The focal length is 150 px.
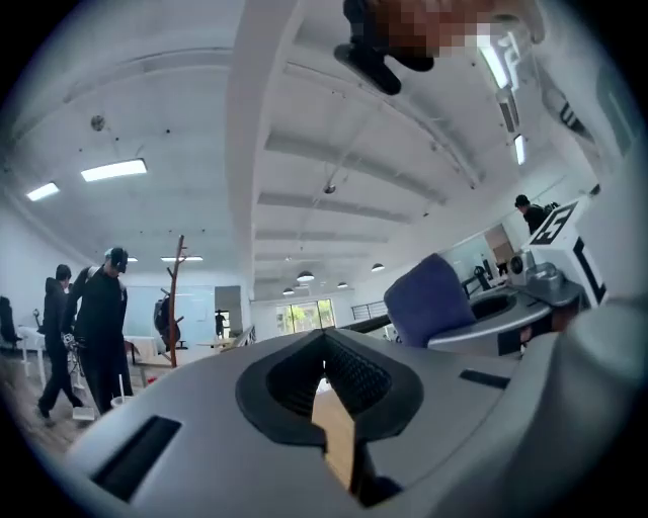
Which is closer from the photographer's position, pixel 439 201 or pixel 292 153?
pixel 292 153

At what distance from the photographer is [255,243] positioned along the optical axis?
15.684 ft

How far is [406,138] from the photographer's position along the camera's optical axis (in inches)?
87.48

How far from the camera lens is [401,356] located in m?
0.062

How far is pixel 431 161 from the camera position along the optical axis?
2754mm

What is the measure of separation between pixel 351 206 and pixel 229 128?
13.026 feet

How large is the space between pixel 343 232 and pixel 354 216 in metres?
0.953

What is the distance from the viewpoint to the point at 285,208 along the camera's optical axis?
12.172 feet

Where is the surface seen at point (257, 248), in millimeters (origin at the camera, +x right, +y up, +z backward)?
(-2278, 283, -5058)

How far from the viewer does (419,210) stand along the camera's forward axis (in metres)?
4.922

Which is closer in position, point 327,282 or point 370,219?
point 370,219

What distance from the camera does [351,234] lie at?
222.49 inches

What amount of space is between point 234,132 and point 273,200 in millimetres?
2836

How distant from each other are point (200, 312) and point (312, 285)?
4482 millimetres

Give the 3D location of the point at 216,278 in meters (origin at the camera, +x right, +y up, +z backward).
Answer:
(-3.571, -0.742, -4.471)

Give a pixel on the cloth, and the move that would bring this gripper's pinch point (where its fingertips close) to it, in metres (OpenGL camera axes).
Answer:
(430, 293), offset (0.088, 0.020, -0.008)

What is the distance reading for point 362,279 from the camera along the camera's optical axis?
6911 mm
